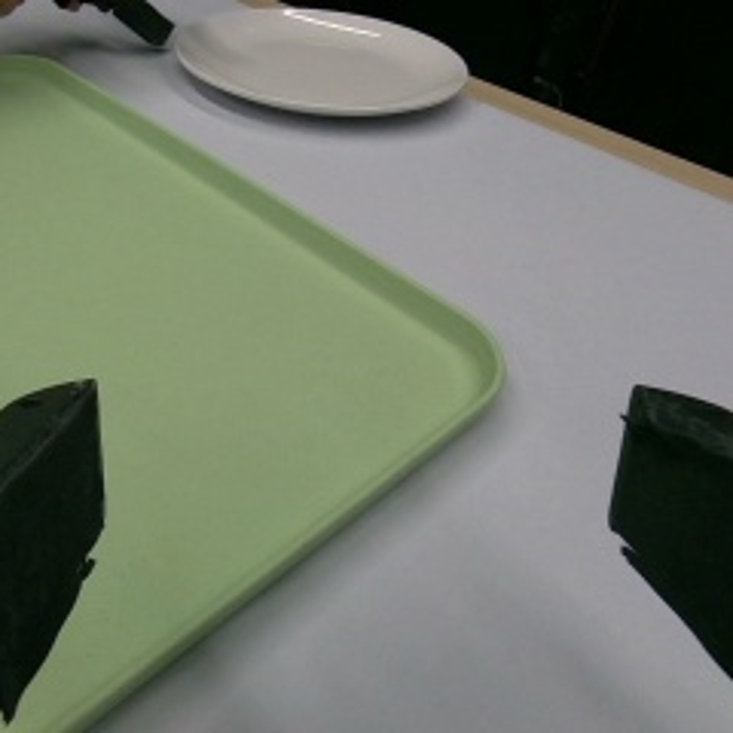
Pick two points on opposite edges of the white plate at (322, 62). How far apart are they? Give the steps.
Physical size ≈ 19.8 cm
Opposite edges: (175, 46), (466, 78)
Size in the image = √((466 − 175)² + (78 − 46)²) = 293 px
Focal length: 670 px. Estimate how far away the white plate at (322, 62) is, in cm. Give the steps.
Depth = focal length × physical size ÷ size in the image = 670 × 19.8 ÷ 293 = 45.3 cm
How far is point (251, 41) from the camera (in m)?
0.50
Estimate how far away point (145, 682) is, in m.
0.16
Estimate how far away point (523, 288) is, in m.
0.30
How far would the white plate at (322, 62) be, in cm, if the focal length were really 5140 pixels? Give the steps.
Depth = focal length × physical size ÷ size in the image = 5140 × 19.8 ÷ 293 = 347.3 cm
